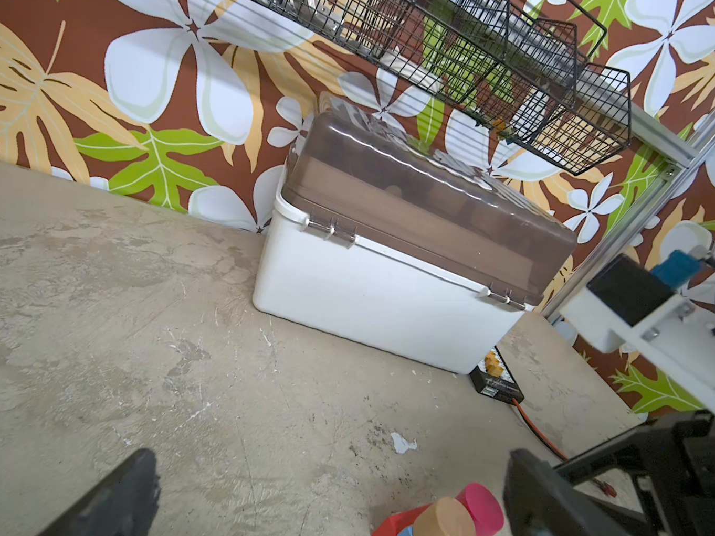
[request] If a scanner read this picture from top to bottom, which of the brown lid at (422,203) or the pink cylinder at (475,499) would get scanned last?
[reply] the pink cylinder
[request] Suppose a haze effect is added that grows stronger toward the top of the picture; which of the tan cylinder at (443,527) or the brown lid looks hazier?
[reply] the brown lid
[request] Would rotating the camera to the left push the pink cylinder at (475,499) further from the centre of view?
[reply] yes
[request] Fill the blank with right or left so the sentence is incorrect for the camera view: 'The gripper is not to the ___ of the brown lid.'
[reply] left
